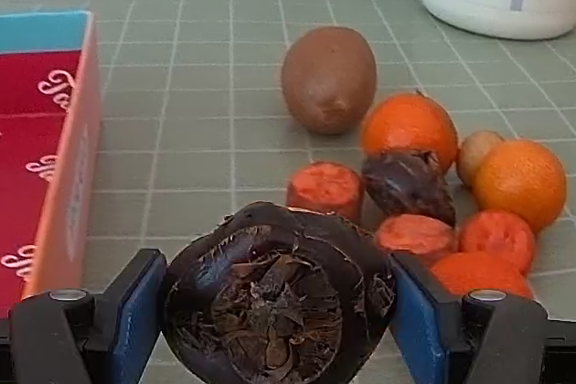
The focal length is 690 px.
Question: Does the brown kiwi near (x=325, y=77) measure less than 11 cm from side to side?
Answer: yes

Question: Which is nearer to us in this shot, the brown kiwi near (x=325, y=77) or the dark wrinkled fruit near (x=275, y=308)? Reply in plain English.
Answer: Looking at the brown kiwi near (x=325, y=77) and the dark wrinkled fruit near (x=275, y=308), the camera sits closer to the dark wrinkled fruit.

